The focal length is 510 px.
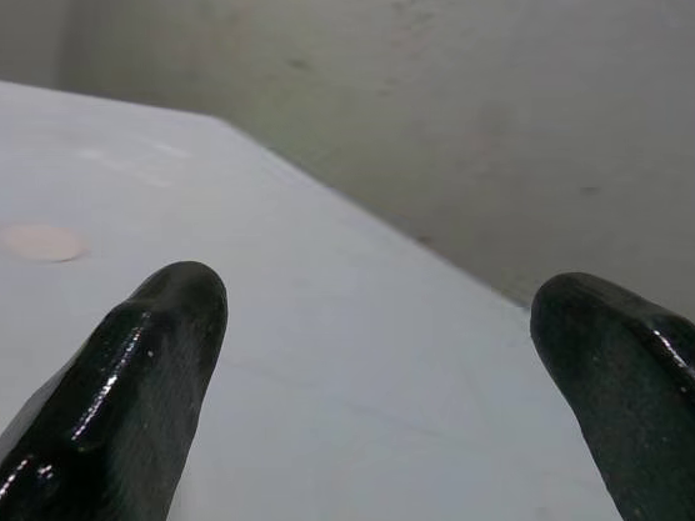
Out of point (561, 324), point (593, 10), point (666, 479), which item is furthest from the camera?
point (593, 10)

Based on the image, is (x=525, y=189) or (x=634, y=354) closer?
(x=634, y=354)

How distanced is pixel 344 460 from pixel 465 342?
0.179 metres

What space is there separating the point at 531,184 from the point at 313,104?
1.415ft

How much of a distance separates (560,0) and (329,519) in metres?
0.837

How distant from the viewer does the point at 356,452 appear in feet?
0.825

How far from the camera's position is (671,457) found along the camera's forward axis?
67 millimetres

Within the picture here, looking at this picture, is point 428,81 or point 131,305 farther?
point 428,81

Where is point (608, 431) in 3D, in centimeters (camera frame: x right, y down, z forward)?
(4.1, 2.7, 8.0)

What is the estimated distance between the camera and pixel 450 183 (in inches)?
32.75

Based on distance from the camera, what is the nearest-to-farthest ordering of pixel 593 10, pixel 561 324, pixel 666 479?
pixel 666 479
pixel 561 324
pixel 593 10

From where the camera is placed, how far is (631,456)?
0.074m

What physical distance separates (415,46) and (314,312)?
632 millimetres

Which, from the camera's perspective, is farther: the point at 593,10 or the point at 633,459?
the point at 593,10

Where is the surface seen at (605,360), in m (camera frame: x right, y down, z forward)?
(0.041, 0.016, 0.080)

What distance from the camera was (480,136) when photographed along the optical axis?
80.9 centimetres

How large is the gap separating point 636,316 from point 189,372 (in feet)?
0.230

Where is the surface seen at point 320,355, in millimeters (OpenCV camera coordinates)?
(-17, 59, 318)

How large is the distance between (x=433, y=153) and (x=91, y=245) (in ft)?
1.987

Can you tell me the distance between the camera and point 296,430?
25.3cm

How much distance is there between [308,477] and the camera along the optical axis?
0.228 metres

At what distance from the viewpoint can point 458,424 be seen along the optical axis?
29.6 centimetres

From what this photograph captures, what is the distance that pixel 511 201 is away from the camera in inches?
31.81
